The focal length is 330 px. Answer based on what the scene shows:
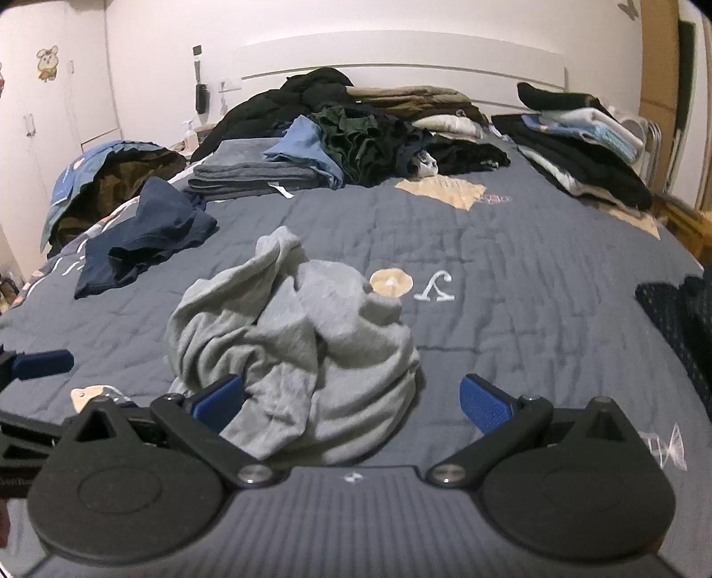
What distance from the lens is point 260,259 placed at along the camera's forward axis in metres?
0.25

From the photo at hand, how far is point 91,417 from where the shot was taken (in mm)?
64

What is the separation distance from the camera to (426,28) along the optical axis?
1179mm

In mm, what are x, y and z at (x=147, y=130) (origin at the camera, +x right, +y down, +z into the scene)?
(-1393, -1146, 1721)

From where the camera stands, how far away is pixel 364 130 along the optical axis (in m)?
0.73

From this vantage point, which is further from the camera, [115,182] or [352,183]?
[115,182]

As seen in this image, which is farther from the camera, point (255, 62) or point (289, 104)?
point (255, 62)

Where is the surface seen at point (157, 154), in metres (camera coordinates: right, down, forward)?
(-0.797, -0.591, 1.091)

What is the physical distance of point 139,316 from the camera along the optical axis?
1.264 feet

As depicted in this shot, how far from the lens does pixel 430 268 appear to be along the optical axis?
453 millimetres

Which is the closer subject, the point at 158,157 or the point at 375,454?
the point at 375,454

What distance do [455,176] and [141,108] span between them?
6.978 feet

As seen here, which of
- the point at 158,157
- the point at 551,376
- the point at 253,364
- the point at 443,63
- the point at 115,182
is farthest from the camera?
the point at 443,63

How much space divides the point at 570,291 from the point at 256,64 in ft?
5.82

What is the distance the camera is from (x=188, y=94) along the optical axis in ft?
5.12

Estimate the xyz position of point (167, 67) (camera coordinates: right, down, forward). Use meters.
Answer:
(-1.156, -1.445, 1.452)

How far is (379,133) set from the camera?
2.432 ft

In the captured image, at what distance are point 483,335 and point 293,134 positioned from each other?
0.67 m

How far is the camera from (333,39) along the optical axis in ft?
4.13

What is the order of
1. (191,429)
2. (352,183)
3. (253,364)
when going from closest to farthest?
(191,429) → (253,364) → (352,183)

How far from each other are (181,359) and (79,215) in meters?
1.03

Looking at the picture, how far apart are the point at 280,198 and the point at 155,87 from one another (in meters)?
1.83

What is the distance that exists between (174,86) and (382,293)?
2075 mm
